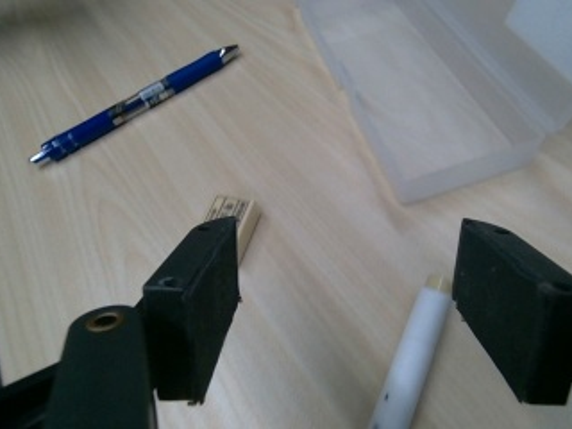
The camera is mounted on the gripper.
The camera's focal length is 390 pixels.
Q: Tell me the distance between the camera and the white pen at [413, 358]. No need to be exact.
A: about 137 millimetres
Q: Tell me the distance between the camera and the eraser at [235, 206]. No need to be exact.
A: about 188 millimetres
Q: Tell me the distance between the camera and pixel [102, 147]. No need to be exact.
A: about 248 millimetres
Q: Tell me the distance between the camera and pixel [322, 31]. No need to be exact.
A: about 276 millimetres
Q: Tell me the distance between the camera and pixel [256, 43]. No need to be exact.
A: about 280 millimetres
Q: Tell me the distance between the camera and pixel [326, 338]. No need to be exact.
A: about 158 millimetres
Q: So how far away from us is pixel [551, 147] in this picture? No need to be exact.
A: about 187 millimetres
